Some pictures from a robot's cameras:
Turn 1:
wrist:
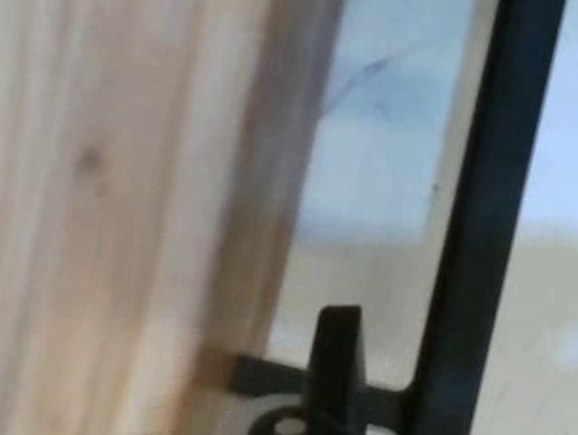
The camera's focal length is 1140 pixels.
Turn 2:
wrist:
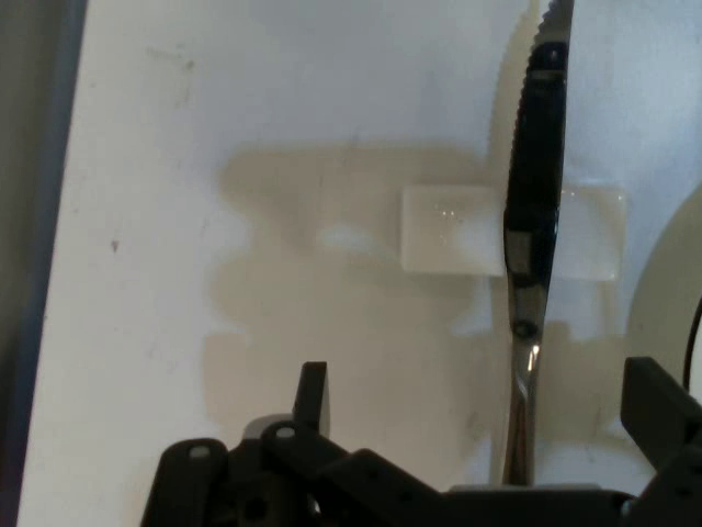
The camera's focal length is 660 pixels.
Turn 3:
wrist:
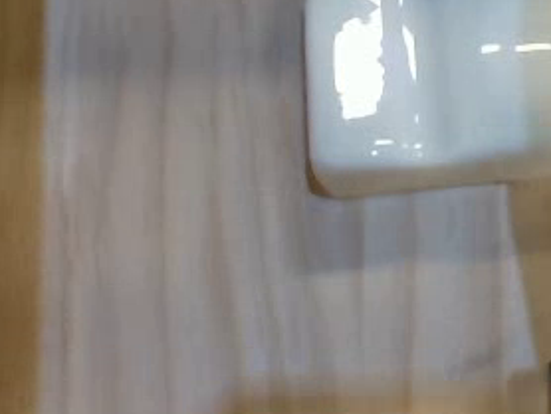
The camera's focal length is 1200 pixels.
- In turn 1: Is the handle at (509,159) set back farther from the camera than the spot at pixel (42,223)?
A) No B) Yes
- A)
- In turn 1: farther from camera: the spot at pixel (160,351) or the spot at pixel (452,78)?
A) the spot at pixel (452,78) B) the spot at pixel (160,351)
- A)
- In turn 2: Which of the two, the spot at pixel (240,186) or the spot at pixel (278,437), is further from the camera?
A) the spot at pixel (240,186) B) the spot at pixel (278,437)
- A)
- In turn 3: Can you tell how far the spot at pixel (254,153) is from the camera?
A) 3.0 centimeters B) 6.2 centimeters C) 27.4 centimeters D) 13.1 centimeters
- C)
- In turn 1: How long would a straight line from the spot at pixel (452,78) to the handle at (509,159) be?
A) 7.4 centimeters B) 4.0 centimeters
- A)
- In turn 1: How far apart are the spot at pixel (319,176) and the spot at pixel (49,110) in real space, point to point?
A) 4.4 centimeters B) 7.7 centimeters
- B)
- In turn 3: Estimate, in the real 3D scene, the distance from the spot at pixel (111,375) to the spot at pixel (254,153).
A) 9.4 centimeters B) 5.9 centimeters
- B)
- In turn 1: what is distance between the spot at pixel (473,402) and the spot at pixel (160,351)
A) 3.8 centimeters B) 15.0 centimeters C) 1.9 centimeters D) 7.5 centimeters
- D)
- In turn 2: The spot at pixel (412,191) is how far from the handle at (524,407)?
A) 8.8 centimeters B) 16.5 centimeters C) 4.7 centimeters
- A)
